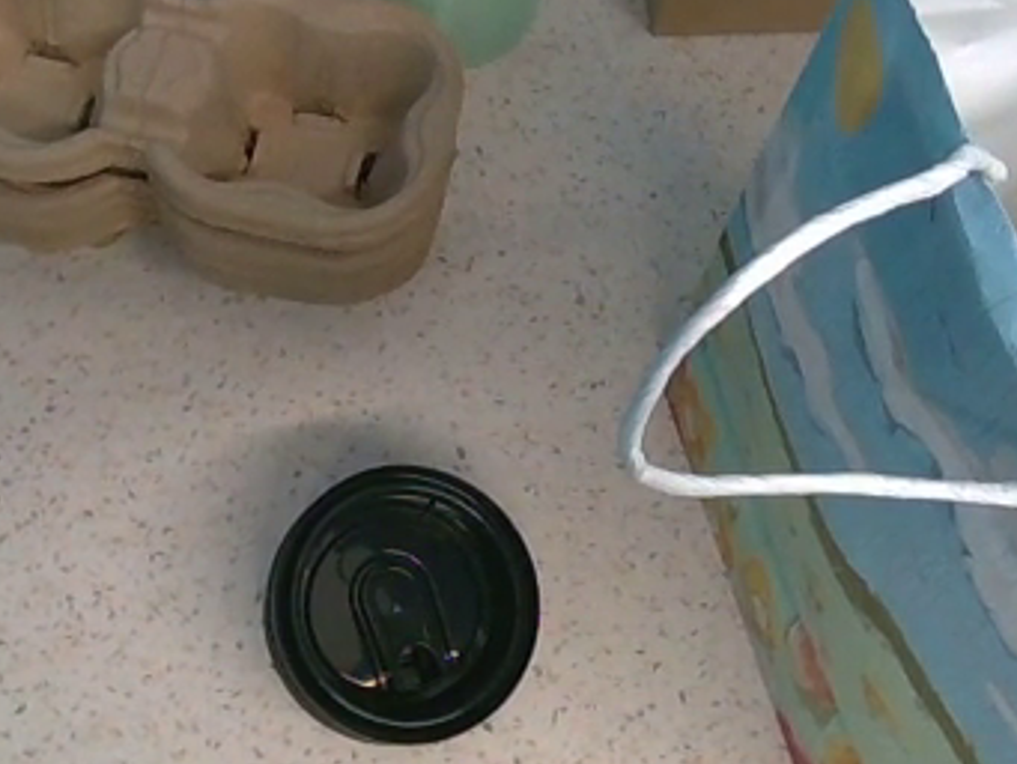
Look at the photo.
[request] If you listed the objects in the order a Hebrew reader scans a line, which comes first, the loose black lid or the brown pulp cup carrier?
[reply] the loose black lid
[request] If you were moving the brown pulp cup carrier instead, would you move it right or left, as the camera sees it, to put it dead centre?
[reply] right
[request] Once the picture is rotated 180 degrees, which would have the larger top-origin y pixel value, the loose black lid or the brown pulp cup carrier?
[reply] the brown pulp cup carrier
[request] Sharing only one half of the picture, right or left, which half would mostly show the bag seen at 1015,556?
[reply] right
